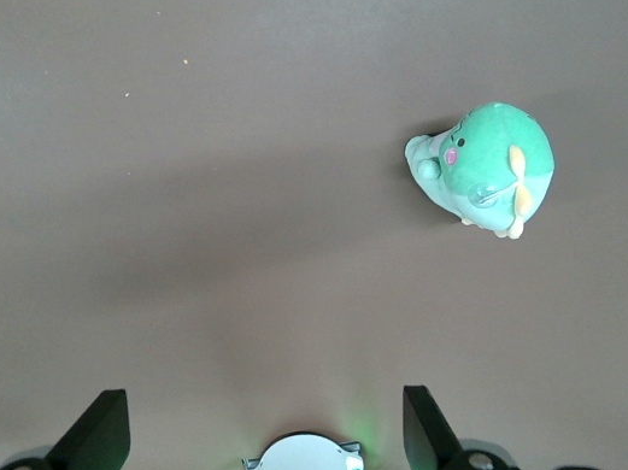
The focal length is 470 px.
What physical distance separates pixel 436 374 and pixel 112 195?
0.527 metres

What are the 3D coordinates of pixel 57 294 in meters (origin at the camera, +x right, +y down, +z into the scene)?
(-0.357, 0.083, 0.634)

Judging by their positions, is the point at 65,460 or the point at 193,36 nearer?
the point at 65,460

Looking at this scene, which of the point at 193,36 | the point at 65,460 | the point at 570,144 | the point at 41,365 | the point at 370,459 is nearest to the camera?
the point at 65,460

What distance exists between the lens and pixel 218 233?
2.023 ft

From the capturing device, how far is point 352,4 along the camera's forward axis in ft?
1.753

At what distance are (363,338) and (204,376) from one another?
241 millimetres

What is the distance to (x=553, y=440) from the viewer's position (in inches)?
29.84

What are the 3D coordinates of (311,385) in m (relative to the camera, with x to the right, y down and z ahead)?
(-0.004, 0.224, 0.702)

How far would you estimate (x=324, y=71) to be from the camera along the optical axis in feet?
1.828

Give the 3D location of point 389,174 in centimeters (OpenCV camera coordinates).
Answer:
(9.7, -7.8, 60.2)

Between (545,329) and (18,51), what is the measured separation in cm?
78.8

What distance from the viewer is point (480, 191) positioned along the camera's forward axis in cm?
43.9

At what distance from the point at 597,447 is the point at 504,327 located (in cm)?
28.8

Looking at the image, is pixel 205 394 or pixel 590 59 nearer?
pixel 590 59

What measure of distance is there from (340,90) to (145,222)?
0.993 ft

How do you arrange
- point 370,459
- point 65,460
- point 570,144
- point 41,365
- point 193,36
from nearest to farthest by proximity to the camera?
point 65,460 < point 193,36 < point 570,144 < point 41,365 < point 370,459

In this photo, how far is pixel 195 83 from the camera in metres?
0.554

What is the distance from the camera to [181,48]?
539mm

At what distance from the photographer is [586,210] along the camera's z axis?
63.1cm

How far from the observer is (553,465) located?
0.776m

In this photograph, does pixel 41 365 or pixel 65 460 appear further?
pixel 41 365

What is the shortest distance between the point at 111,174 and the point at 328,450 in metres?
0.512
